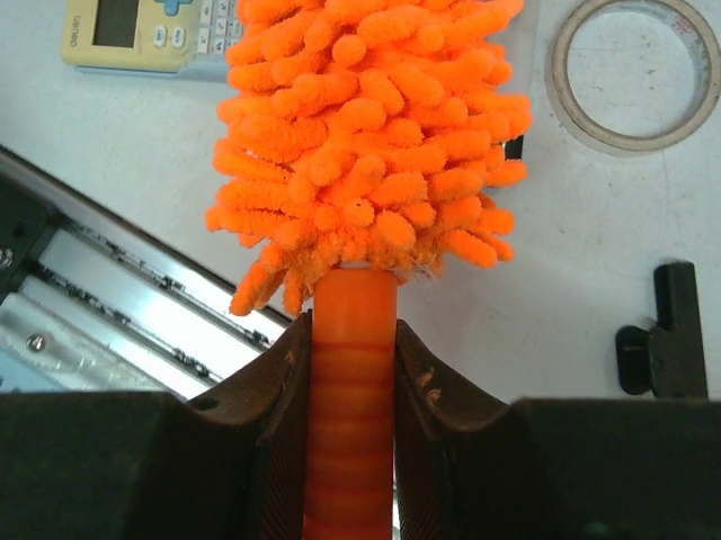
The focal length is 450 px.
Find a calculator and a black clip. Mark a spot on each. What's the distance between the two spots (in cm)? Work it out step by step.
Calculator: pixel (156, 38), depth ~ 23.6 cm
Black clip: pixel (659, 359), depth ~ 21.7 cm
Offset across the image ~ 30.6 cm
Depth offset = 23.6 - 21.7 = 1.9 cm
Distance = sqrt(offset across the image**2 + depth offset**2) = sqrt(30.6**2 + 1.9**2) = 30.7 cm
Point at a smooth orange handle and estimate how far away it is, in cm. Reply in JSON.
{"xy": [349, 466], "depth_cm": 11.4}
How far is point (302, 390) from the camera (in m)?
0.10
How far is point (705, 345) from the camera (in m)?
0.24
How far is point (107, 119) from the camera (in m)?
0.25
